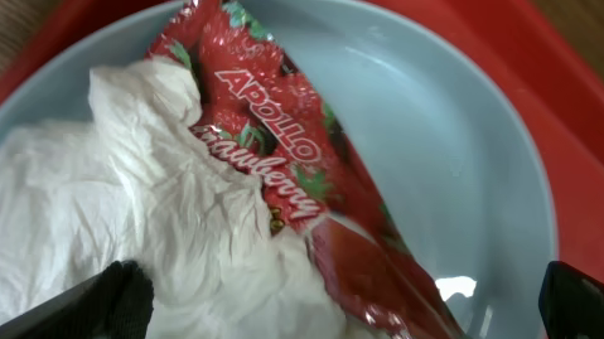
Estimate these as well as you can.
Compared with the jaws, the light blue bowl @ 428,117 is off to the right.
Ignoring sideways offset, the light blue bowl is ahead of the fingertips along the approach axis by 6.5 centimeters.
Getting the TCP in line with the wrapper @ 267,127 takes 2.0 centimeters to the left and 2.8 centimeters up.
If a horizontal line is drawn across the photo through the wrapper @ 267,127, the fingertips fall below it.
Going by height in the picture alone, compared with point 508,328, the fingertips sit higher.
